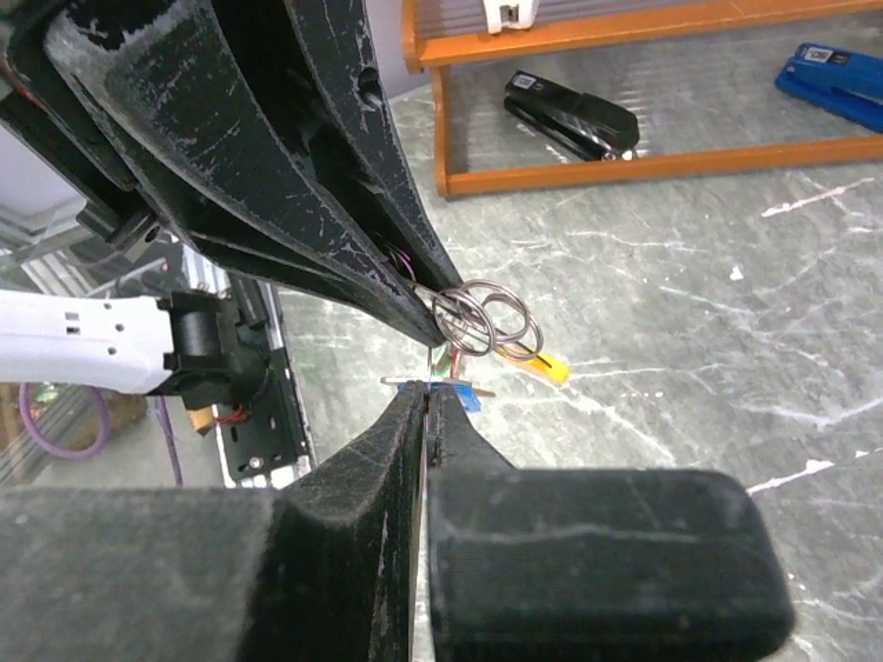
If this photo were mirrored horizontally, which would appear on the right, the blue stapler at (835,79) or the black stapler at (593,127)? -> the black stapler
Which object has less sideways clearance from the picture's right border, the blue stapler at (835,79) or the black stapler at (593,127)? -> the blue stapler
